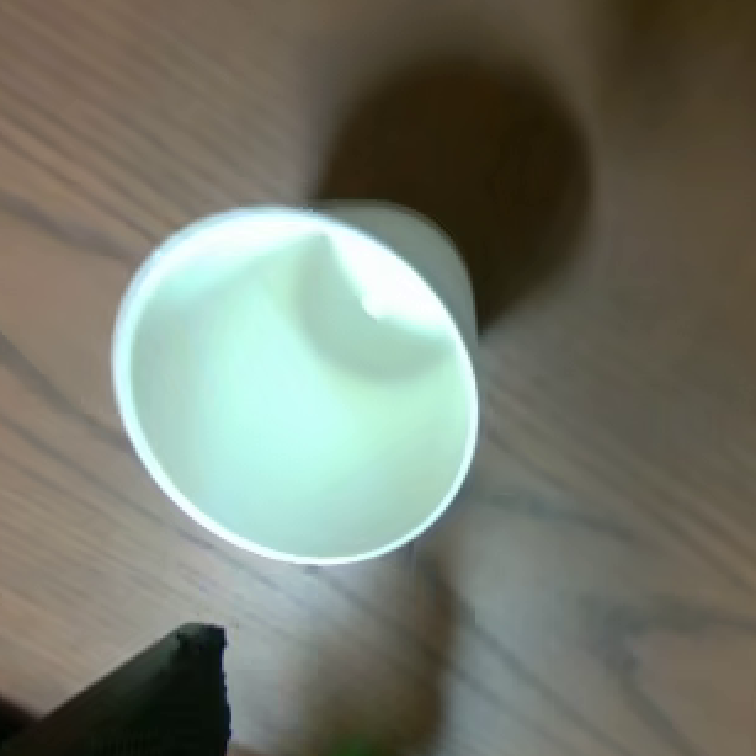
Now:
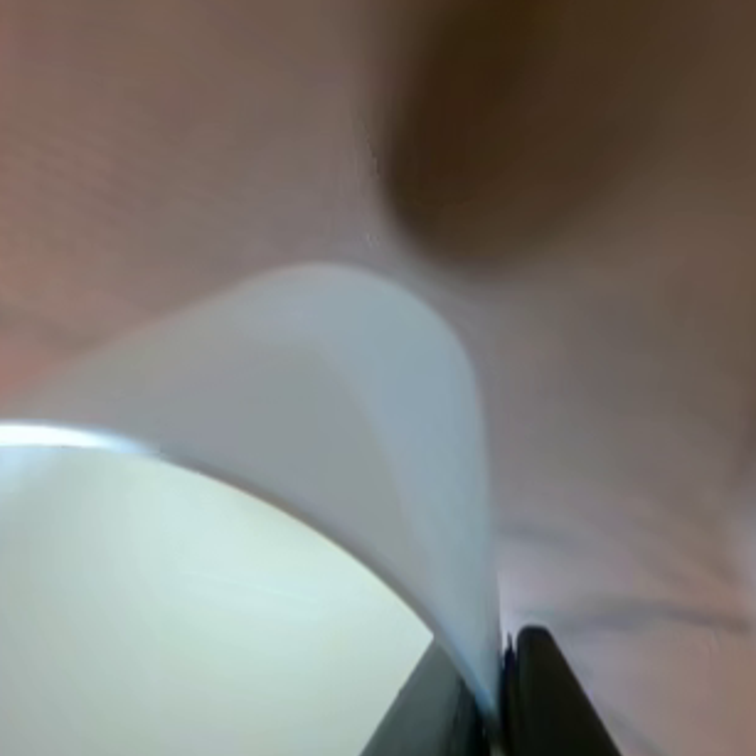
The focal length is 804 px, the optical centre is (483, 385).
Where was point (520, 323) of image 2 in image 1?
[639, 318]
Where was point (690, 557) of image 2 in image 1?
out of view
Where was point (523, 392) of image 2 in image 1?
[627, 387]
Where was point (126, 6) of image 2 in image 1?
out of view
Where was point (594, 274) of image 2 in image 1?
[724, 280]
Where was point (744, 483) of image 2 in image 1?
out of view
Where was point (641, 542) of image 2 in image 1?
[715, 550]
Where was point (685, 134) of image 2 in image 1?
out of view
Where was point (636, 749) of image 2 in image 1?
[668, 744]
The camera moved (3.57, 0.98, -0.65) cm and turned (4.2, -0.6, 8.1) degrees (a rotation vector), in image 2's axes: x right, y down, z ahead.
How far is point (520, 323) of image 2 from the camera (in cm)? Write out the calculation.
In image 1: (639, 318)
Lens distortion: small
Without the rotation = (639, 318) rotated by (-4.2, 0.6, -8.1) degrees = (640, 355)
Shift in x = 640 − 520 = 120 px
Pixels from centre = 640 − 483 = 157 px
Depth = (focal length × move right − pixels from centre × move ahead) ÷ shift = (804 × 3.57 − 157 × (-0.65)) ÷ 120 = (2870.28 − (-102.05)) ÷ 120 = 2972.33 ÷ 120 = 24.8 cm
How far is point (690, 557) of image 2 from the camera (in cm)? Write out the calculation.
In image 1: out of view, so can't triangulate
Estimated depth ≈ 26.7 cm
